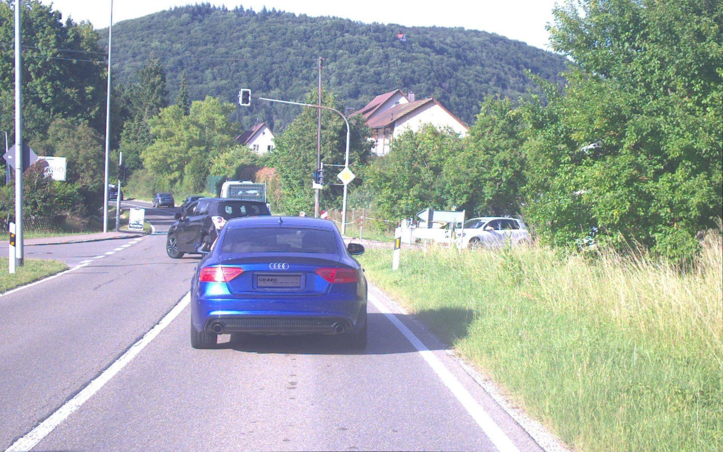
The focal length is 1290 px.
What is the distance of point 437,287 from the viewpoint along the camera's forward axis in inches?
800

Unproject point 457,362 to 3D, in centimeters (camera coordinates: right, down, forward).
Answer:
(96, 137, 1267)

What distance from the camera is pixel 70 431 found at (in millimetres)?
8621

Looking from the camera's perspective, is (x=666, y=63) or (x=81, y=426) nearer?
(x=81, y=426)

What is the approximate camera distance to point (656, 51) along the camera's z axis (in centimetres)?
2379

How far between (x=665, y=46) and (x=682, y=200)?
287cm

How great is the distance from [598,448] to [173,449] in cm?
263

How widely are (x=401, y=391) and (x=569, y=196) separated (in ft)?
42.3

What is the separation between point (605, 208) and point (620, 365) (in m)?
11.7

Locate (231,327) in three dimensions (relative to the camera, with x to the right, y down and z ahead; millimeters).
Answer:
(-1239, 1024, 12484)

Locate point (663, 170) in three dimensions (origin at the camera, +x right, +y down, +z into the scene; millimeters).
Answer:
(5222, -867, 22152)

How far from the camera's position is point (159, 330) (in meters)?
15.3

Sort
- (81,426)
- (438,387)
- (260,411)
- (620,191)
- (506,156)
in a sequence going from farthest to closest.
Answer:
1. (506,156)
2. (620,191)
3. (438,387)
4. (260,411)
5. (81,426)

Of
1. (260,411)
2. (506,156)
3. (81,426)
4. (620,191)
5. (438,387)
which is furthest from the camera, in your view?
(506,156)

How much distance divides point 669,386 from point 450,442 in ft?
6.36

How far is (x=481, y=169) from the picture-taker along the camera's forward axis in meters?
54.2

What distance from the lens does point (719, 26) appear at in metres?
21.5

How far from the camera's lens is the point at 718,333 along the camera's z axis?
12.8 meters

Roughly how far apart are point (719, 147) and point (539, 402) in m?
12.8

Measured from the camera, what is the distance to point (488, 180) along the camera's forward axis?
54.1 metres

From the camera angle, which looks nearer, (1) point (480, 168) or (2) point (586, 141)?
(2) point (586, 141)

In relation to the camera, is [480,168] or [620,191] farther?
[480,168]

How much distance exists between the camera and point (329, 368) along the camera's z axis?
1206cm
